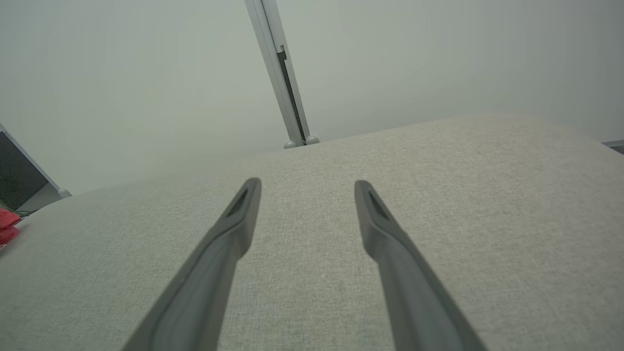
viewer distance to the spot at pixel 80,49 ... 61.3 cm
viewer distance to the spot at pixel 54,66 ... 63.9 cm
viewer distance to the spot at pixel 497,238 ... 19.3 cm
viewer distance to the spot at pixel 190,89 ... 65.9 cm
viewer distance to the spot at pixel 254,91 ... 65.4 cm
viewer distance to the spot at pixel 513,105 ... 61.8 cm
